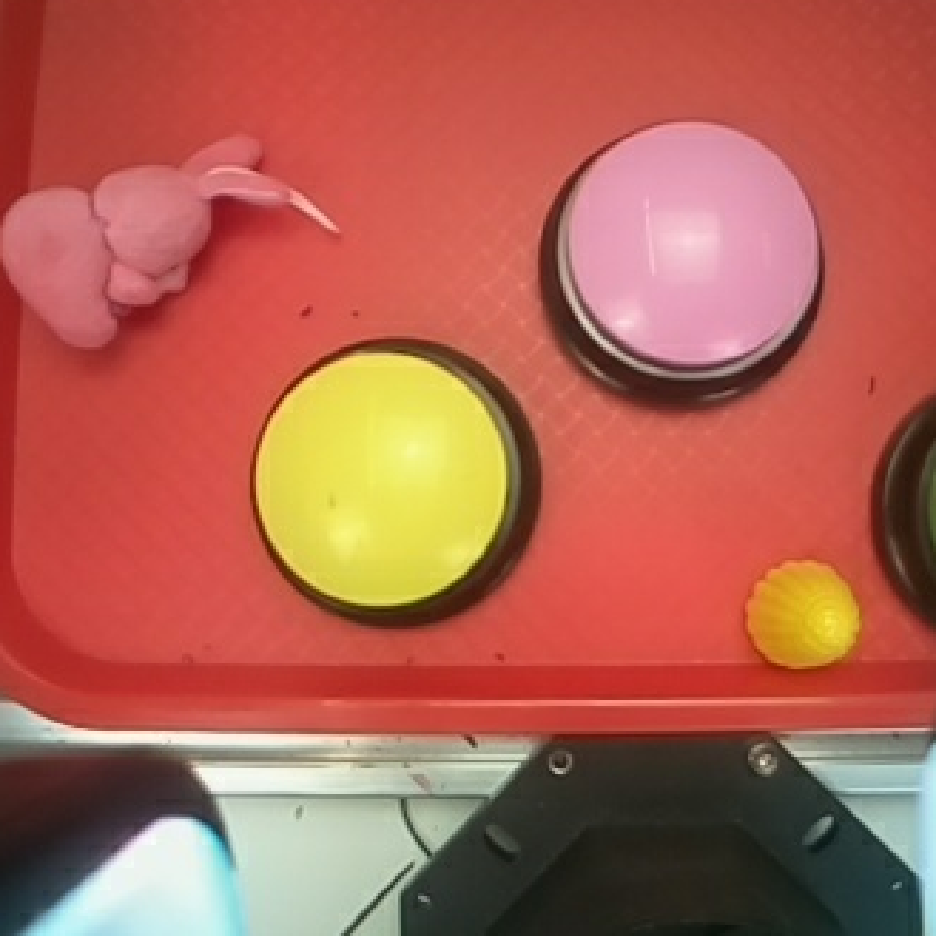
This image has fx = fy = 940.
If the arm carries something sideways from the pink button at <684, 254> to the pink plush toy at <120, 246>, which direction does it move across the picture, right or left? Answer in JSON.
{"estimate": "left"}

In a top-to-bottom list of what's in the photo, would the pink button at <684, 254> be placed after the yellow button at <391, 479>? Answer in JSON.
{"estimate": "no"}

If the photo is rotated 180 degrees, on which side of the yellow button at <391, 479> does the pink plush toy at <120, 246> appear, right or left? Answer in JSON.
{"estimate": "right"}

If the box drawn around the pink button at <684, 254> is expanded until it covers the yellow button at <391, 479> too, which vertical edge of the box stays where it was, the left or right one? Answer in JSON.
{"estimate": "right"}

